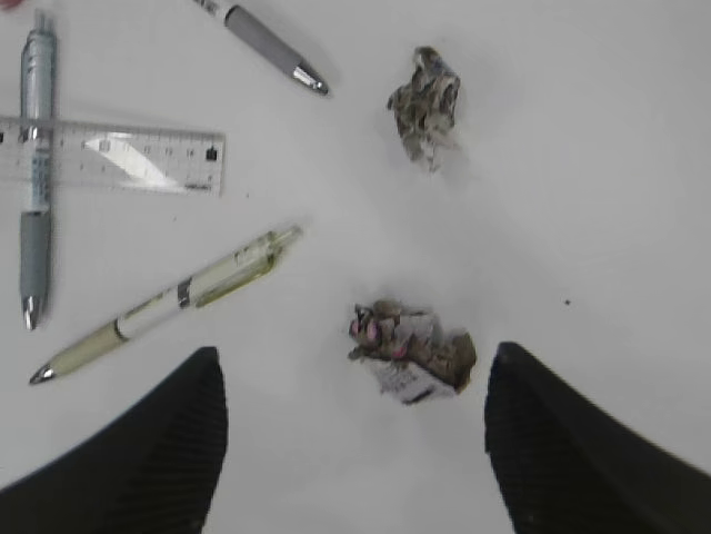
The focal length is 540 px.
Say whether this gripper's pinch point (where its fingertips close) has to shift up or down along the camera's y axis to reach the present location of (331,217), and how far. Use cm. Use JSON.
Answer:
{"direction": "up", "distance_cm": 3.9}

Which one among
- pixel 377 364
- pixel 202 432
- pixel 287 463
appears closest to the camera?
pixel 202 432

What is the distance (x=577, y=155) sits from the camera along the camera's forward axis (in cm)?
23.8

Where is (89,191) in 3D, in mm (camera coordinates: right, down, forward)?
(-131, -26, 268)

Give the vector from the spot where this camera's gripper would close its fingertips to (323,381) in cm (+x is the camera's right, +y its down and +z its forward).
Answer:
(-1.5, 3.8, 13.5)

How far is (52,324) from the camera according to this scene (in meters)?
0.27

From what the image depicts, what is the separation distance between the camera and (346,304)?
0.25 meters

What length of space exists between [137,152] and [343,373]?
143mm

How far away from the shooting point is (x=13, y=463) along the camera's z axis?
0.910ft

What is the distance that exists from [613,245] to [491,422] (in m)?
0.15

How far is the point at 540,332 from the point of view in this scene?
24.3cm

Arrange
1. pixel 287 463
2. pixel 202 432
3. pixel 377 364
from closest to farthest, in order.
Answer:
pixel 202 432 → pixel 377 364 → pixel 287 463

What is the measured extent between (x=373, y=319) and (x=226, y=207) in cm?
8.9

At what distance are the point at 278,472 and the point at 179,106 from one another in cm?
18.0

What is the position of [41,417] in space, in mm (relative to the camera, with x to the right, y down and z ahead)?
(-158, 86, 274)

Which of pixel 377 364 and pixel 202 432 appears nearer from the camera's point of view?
pixel 202 432

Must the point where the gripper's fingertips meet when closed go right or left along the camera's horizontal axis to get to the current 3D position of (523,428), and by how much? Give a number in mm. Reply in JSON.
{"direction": "right", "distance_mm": 31}

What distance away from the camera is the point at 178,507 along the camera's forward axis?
0.09m

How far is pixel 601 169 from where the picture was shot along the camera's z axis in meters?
0.24

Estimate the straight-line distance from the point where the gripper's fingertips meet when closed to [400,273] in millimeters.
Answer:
131

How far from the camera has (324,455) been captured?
0.26 m

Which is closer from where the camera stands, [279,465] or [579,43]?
[579,43]

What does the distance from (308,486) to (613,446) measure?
0.684 ft

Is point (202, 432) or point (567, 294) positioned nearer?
point (202, 432)

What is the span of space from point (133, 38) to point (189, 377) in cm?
21.8

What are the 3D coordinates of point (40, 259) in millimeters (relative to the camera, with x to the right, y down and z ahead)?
(-152, 7, 264)

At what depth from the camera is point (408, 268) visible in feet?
0.82
